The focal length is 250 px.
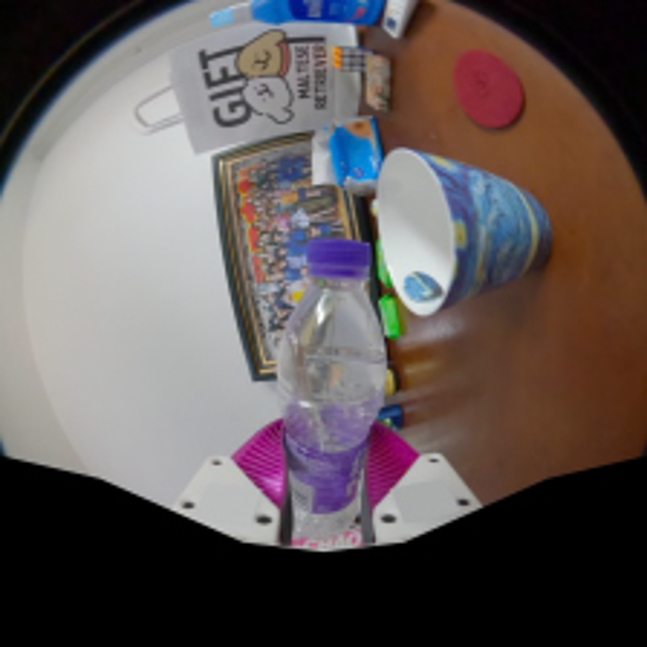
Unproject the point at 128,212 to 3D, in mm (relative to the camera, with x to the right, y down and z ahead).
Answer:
(-625, -349, 551)

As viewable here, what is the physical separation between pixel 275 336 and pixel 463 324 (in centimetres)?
45.4

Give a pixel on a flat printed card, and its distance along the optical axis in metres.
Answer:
(290,232), 0.550 metres

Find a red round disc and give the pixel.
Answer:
(486, 93)

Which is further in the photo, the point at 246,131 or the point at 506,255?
the point at 246,131

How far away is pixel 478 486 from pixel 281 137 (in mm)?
758

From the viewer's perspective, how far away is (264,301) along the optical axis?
0.60 meters

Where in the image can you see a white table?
(116, 319)

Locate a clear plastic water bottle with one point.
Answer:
(333, 391)

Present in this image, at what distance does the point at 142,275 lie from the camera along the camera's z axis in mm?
597

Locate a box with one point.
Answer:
[275, 82]

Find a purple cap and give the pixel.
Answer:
(339, 261)

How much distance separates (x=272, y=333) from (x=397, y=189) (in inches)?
20.29

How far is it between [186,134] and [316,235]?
569 mm

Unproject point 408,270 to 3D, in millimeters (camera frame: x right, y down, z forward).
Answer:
(58, -36, 167)

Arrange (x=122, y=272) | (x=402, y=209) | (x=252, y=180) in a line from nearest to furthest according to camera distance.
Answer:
(x=402, y=209) < (x=252, y=180) < (x=122, y=272)

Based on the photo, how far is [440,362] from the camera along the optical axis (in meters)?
0.33

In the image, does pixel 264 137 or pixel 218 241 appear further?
pixel 218 241

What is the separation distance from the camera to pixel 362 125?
0.33m

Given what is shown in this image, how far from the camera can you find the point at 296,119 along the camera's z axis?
376 millimetres

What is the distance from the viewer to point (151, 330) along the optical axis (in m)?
0.63

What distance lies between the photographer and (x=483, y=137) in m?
0.13

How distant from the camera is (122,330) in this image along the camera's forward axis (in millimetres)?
620
